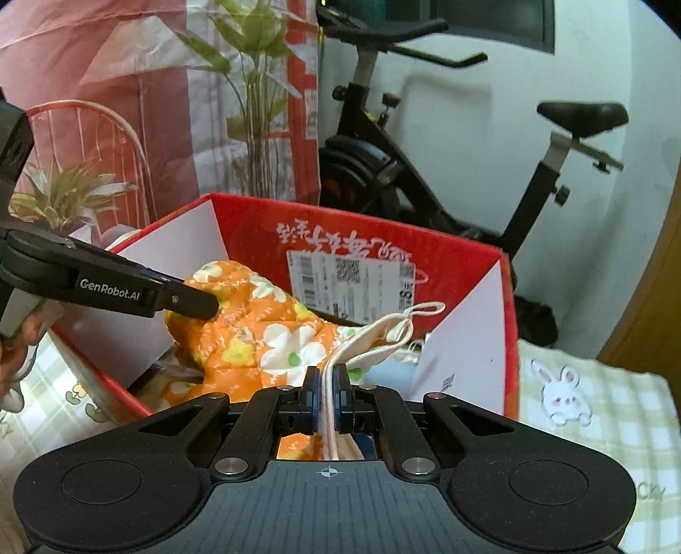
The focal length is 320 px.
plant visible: Y
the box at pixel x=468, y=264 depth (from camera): 246 mm
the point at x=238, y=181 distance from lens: 712 mm
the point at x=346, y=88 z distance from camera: 824 mm
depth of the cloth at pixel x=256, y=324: 211 mm
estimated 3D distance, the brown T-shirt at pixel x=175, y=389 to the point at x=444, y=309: not found
